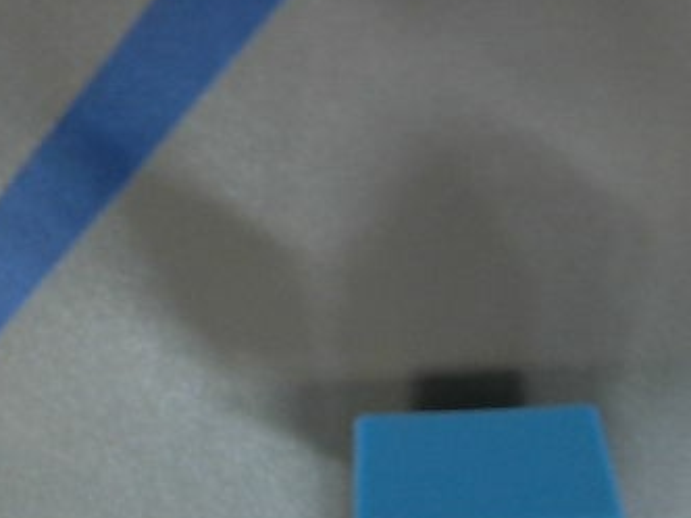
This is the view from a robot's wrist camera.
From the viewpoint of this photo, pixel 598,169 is eleven centimetres away.
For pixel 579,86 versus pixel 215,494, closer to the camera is pixel 579,86.
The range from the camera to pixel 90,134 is eleven centimetres.
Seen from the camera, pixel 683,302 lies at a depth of thirteen centimetres.
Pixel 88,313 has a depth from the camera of twelve centimetres.
